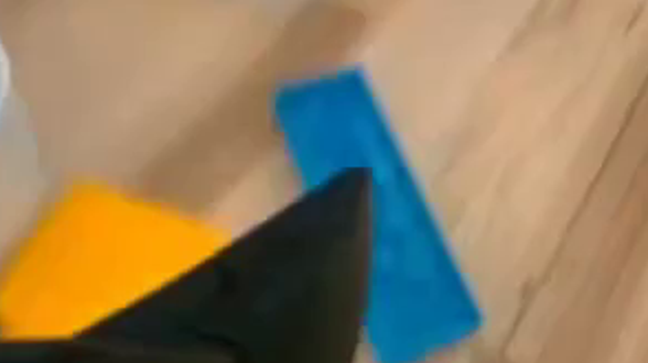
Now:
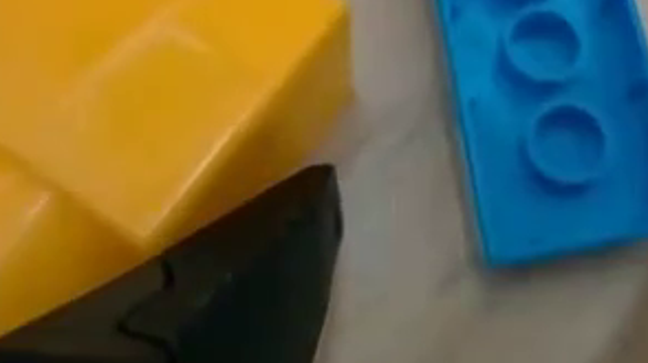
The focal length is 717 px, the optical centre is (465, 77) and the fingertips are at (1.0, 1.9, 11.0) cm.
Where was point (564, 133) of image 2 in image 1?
[408, 293]
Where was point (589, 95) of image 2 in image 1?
[417, 269]
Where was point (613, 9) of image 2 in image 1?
[422, 220]
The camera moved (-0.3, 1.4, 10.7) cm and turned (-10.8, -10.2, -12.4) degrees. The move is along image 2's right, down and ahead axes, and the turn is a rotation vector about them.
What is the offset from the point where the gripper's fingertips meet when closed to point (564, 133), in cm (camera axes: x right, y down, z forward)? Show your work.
Match in image 1: (408, 293)
Lens distortion: small
With the camera's turn undone = (408, 293) rotated by (10.8, 10.2, 12.4) degrees = (506, 149)
Disparity in x = 506 - 564 = -58 px
Pixels from centre = 506 - 465 = 41 px
Depth = (focal length * move right - pixels from centre * move ahead) / disparity = (717 * (-0.3) - 41 * 10.7) / (-58) = (-215.1 - 438.7) / (-58) = -653.8 / (-58) = 11.3 cm
Right of the camera = (x - centre x) * depth / focal length = (564 - 465) * 11.3 / 717 = 1.6 cm
Down from the camera = (y - centre y) * depth / focal length = (133 - 77) * 11.3 / 717 = 0.9 cm
Offset = (right, down, depth) - fingertips = (1.6, 0.9, 11.3) - (1.0, 1.9, 11.0) = (0.6, -1.0, 0.3) cm
Between the fingers? maybe
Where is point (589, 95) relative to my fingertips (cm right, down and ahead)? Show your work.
Match in image 1: (417, 269)
Lens distortion: small
With the camera's turn undone = (417, 269) rotated by (10.8, 10.2, 12.4) degrees = (519, 130)
Disparity in x = 519 - 589 = -70 px
Pixels from centre = 519 - 465 = 54 px
Depth = (focal length * move right - pixels from centre * move ahead) / disparity = (717 * (-0.3) - 54 * 10.7) / (-70) = (-215.1 - 577.8) / (-70) = -792.9 / (-70) = 11.3 cm
Right of the camera = (x - centre x) * depth / focal length = (589 - 465) * 11.3 / 717 = 2.0 cm
Down from the camera = (y - centre y) * depth / focal length = (95 - 77) * 11.3 / 717 = 0.3 cm
Offset = (right, down, depth) - fingertips = (2.0, 0.3, 11.3) - (1.0, 1.9, 11.0) = (1.0, -1.6, 0.3) cm
Between the fingers? maybe
